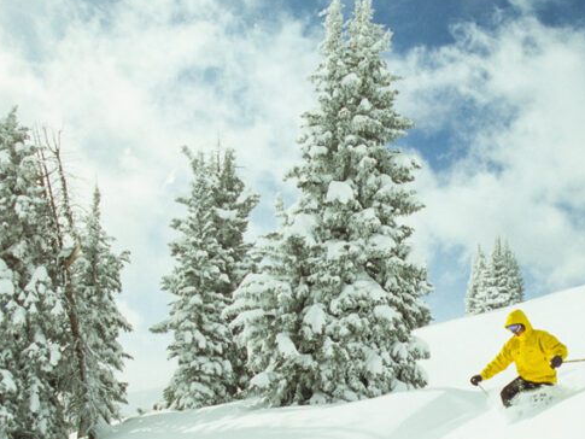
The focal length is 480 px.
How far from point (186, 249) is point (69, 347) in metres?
7.53

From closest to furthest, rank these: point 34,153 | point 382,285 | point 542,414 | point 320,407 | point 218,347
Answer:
point 542,414 < point 320,407 < point 382,285 < point 34,153 < point 218,347

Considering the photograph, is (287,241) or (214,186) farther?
(214,186)

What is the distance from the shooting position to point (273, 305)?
1426cm

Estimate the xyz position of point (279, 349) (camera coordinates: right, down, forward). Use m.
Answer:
(-0.37, 3.60, 13.07)

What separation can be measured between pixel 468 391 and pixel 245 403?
269 inches

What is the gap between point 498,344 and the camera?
24.3m

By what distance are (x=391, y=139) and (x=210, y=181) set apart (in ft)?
35.6

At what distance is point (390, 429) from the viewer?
29.4 ft

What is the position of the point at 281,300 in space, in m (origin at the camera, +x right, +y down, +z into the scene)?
(-0.31, 2.37, 13.86)

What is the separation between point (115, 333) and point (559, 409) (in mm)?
19373

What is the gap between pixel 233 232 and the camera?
23.3 m

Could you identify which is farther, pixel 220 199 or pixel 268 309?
pixel 220 199

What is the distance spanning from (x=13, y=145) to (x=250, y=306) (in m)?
9.09

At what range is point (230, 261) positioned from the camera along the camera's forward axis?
882 inches

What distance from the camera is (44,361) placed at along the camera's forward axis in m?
14.0

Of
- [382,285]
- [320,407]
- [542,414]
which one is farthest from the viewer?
[382,285]

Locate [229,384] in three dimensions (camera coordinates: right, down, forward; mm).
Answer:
(-2739, 7168, 20527)

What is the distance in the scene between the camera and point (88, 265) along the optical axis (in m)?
20.1

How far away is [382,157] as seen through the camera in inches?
591

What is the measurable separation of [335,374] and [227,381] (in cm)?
902

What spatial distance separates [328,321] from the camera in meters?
13.0

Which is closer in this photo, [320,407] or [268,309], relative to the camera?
[320,407]
